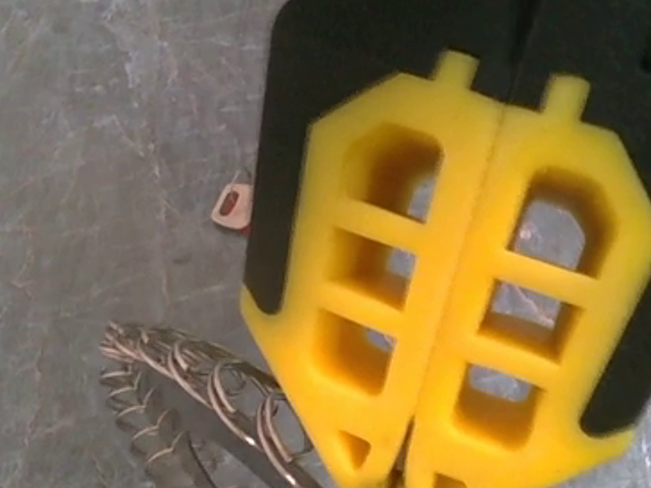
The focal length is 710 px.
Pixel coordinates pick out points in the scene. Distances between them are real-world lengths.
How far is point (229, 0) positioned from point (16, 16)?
129 millimetres

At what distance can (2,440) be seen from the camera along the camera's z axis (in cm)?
28.2

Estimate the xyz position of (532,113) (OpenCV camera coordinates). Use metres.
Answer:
(0.020, -0.013, 0.069)

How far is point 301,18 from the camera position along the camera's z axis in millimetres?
79

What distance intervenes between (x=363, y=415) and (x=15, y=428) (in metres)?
0.238

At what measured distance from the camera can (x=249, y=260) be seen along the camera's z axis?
3.64 inches

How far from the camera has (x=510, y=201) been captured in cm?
7.6

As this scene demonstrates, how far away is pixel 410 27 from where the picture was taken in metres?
0.075

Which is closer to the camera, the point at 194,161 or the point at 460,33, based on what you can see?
the point at 460,33

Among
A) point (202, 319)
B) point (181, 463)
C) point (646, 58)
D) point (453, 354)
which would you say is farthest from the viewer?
point (202, 319)

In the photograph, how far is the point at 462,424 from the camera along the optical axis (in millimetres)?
90

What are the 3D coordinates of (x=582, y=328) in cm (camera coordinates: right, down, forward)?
(2.9, 1.0, 7.9)

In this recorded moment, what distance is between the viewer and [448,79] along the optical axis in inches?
2.94

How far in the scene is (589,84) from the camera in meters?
0.066

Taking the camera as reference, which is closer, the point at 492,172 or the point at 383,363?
the point at 492,172

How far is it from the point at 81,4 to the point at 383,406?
0.414m

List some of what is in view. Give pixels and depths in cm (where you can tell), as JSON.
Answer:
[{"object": "small pale scrap", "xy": [231, 204], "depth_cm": 33.6}, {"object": "scalloped wire keyring", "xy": [224, 392]}]

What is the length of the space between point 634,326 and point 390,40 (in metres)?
0.041
